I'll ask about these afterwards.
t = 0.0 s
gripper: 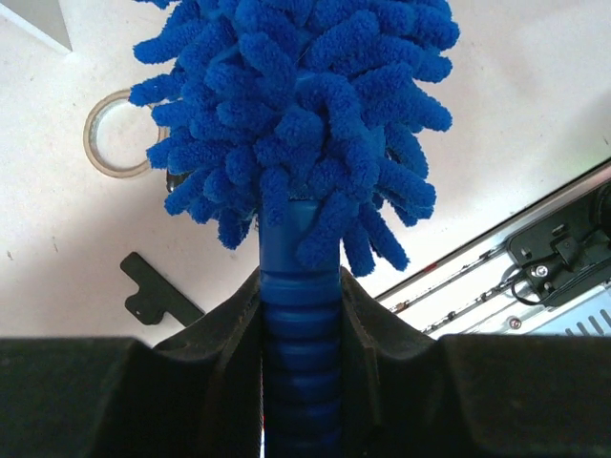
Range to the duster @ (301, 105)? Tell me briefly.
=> The duster @ (301, 105) appears at a camera distance of 0.098 metres.
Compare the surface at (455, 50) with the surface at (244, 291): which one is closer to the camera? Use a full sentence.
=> Between the surface at (455, 50) and the surface at (244, 291), the one more in the foreground is the surface at (244, 291).
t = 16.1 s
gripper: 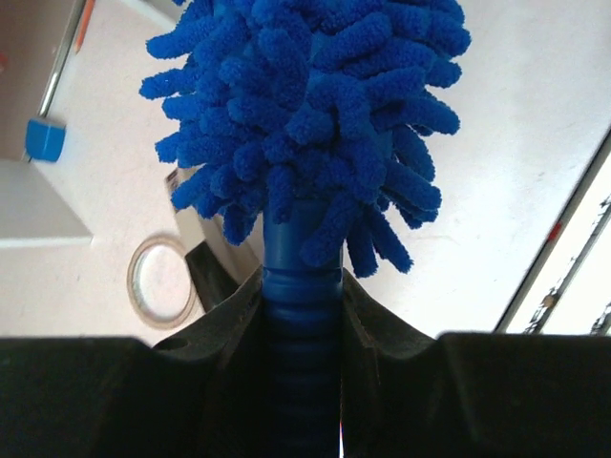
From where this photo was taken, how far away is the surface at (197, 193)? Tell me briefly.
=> The surface at (197, 193) sits 0.110 metres from the camera.
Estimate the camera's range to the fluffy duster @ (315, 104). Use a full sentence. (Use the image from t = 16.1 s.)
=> Looking through the camera, the fluffy duster @ (315, 104) is about 0.096 metres away.
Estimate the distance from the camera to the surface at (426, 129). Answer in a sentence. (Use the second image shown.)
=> The distance from the camera to the surface at (426, 129) comes out to 0.112 metres.
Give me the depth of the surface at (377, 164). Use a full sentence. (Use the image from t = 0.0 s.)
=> The distance between the lens and the surface at (377, 164) is 0.104 metres.
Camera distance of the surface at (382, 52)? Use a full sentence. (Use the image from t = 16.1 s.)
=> Looking through the camera, the surface at (382, 52) is about 0.096 metres away.
